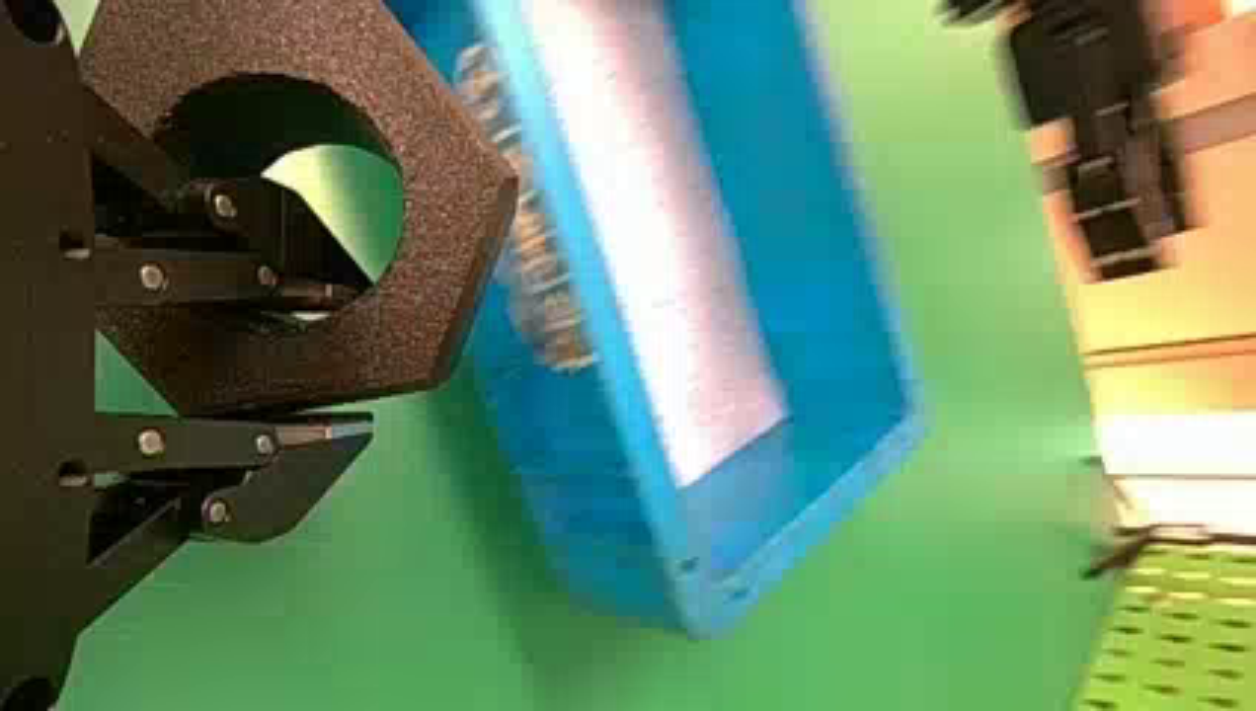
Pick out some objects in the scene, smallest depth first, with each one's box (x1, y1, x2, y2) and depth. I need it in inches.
- blue plastic box: [391, 0, 921, 637], 15.9 in
- green perforated board: [1075, 545, 1256, 711], 31.5 in

